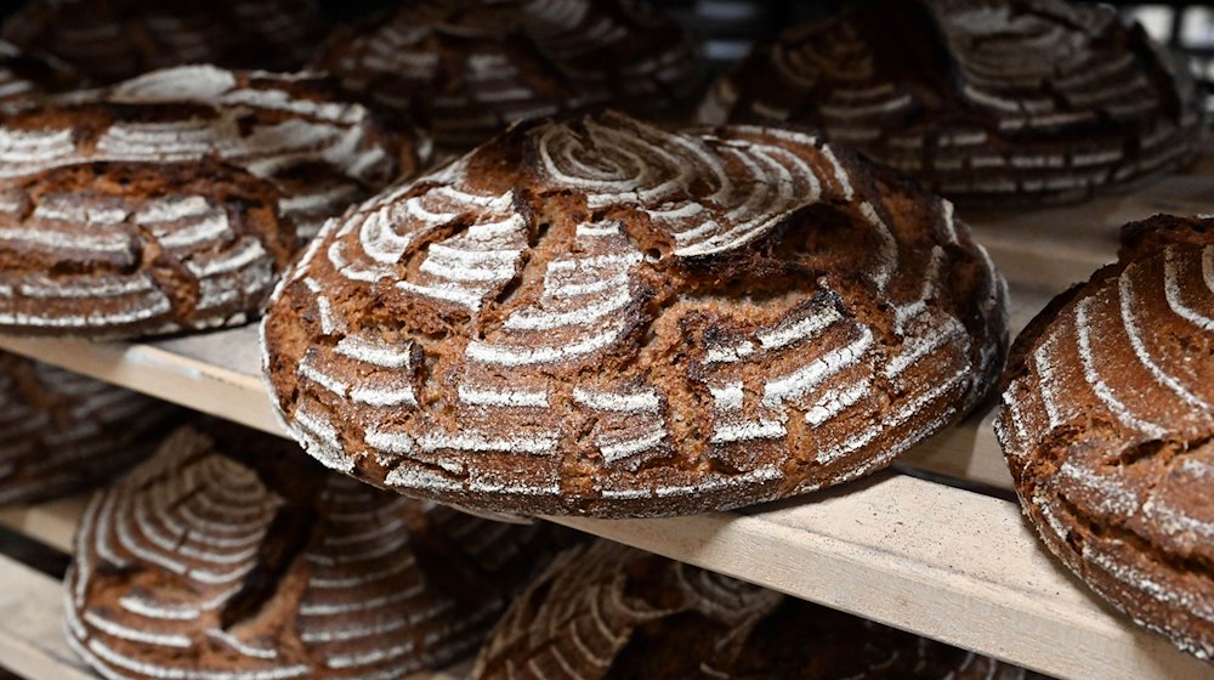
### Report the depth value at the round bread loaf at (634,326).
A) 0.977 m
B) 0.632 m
B

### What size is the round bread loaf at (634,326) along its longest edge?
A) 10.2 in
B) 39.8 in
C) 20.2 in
A

